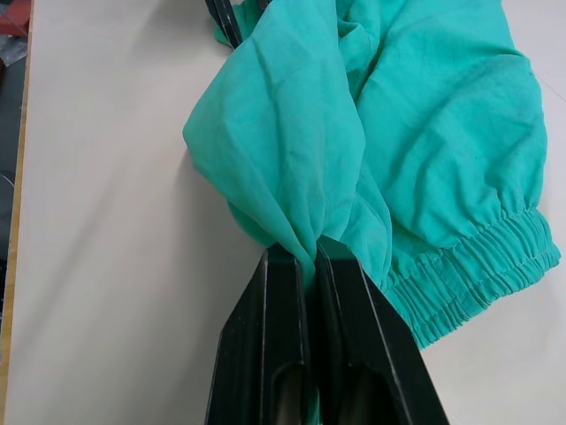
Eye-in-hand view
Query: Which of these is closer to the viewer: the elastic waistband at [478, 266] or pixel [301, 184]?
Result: pixel [301, 184]
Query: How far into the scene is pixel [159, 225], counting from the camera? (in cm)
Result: 20.5
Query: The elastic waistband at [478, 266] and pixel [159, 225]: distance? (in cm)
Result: 16.7
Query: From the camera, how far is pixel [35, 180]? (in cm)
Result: 23.6
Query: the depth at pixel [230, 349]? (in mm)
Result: 61
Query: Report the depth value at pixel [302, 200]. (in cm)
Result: 8.6
